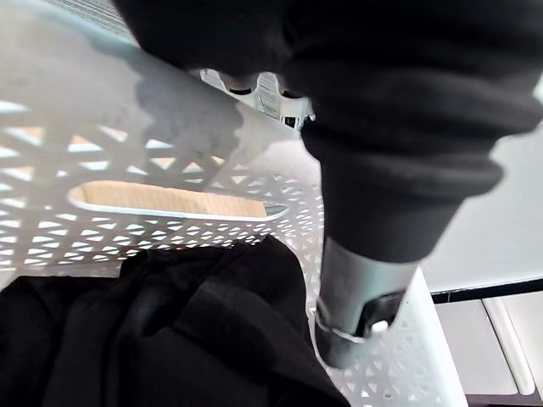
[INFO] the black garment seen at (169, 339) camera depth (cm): 8.9
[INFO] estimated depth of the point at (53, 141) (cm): 6.5
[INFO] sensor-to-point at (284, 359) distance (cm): 9.3
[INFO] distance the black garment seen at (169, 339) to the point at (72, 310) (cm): 4.5
